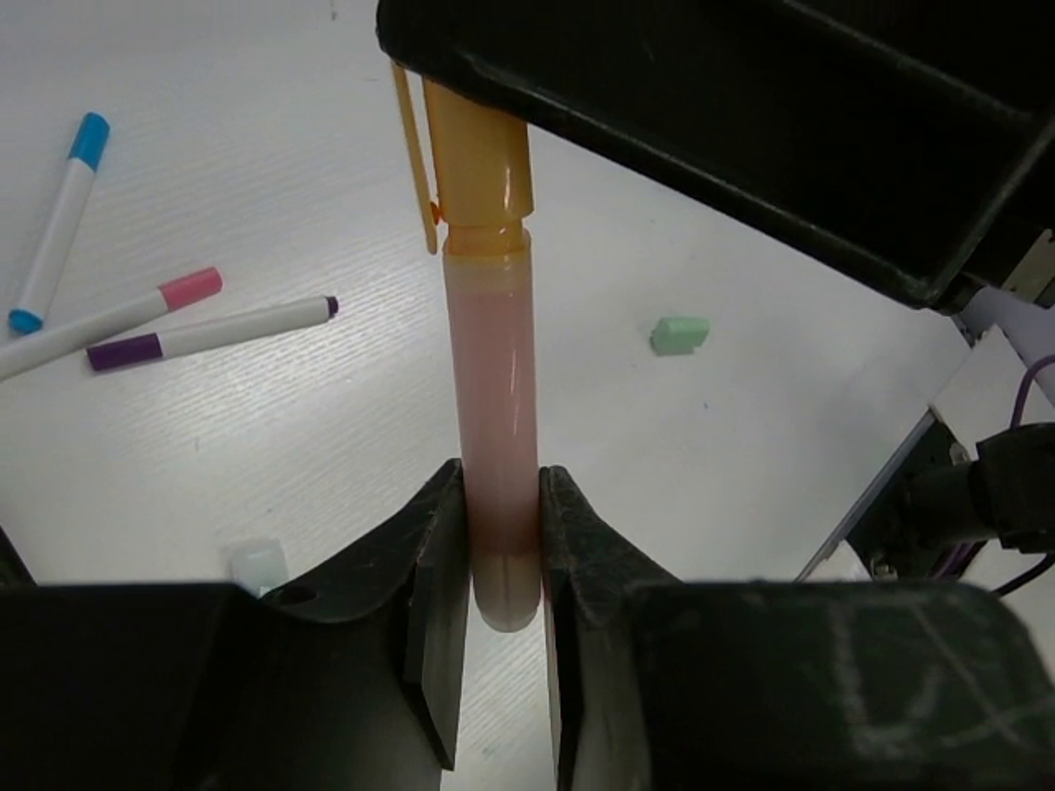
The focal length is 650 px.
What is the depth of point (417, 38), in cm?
7.8
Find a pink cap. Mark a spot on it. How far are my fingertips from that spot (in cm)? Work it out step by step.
Where the fingertips would meet: pixel (507, 475), depth ≈ 14.9 cm
Pink cap: pixel (182, 292), depth ≈ 32.3 cm
Forward = object depth - fingertip depth = 32.3 - 14.9 = 17.4 cm
Right of the fingertips ≈ -17.1 cm
Down from the fingertips ≈ -7.3 cm
Distance = sqrt(forward^2 + right^2 + down^2) = sqrt(17.4^2 + (-17.1)^2 + (-7.3)^2) = 25.5 cm
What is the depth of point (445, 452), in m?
0.371
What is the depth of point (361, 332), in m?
0.369
